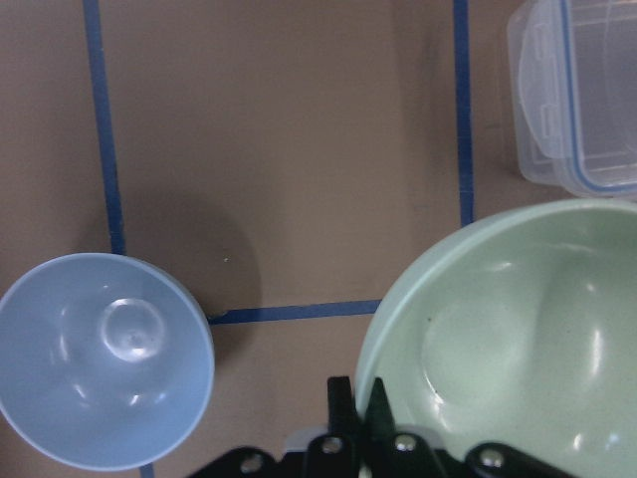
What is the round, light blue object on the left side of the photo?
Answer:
A bowl.
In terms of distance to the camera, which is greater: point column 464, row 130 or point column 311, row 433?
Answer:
point column 464, row 130
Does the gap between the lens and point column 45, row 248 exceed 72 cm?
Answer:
no
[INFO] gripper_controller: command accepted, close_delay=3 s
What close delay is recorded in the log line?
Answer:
The recorded close delay is 3 s.
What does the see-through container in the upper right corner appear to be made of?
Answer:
It appears to be made of clear plastic.
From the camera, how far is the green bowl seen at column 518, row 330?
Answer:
18.9 cm
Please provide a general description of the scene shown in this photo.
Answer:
A light blue bowl and a pale green bowl rest on a brown surface marked with dark blue lines. A clear container with a blue rim is partly visible in the upper right corner. Part of a black gripper appears at the bottom edge, in front of the pale green bowl.
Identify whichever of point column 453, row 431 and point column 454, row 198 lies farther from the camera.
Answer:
point column 454, row 198
